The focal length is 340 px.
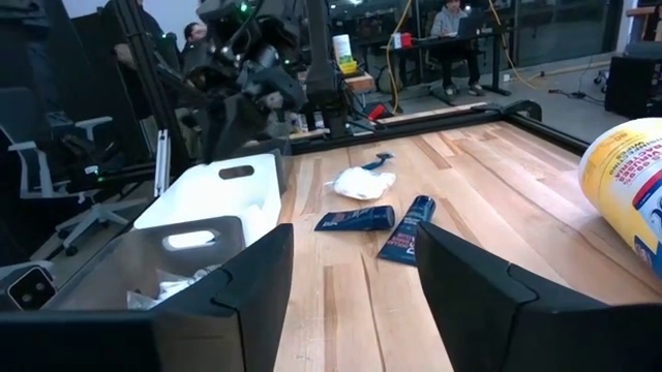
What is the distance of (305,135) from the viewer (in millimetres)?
793

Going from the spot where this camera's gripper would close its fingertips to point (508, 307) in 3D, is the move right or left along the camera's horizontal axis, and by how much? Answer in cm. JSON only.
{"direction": "right", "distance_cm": 2.3}

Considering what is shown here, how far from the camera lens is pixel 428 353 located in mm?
259

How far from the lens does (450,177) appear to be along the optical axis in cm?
53.1

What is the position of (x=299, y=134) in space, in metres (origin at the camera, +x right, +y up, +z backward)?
(-0.073, 0.122, -0.793)

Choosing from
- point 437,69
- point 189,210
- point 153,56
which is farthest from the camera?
point 437,69

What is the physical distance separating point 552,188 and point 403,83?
3.783 m

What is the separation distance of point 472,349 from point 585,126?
11.639 ft

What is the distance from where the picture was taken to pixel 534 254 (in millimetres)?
339

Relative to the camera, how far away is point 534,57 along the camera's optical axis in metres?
4.312

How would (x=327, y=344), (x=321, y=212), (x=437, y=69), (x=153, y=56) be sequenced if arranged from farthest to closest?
(x=437, y=69) → (x=153, y=56) → (x=321, y=212) → (x=327, y=344)

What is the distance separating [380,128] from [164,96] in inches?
18.60

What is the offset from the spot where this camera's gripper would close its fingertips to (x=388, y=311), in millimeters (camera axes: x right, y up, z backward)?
(42, -94, -195)

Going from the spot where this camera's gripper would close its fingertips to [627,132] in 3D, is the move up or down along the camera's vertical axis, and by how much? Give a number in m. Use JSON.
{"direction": "up", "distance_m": 0.069}

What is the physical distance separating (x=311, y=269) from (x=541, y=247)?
0.243 metres

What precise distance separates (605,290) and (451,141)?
0.436m

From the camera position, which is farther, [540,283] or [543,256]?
[543,256]

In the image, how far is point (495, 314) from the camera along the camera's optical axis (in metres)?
0.067

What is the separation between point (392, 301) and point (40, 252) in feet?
10.639

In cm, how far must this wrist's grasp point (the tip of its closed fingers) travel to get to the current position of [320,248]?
30.8

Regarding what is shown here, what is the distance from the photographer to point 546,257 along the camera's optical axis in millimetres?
331

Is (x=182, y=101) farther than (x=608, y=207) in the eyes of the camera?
Yes

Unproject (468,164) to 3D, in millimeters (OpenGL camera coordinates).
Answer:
(229, 37, -560)

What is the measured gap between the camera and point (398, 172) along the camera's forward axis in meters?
0.582

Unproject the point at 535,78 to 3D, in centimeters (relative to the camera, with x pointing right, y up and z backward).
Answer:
(261.3, 139.1, -427.4)

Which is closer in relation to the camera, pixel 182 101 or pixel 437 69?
pixel 182 101

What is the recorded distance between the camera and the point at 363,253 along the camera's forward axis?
388 mm
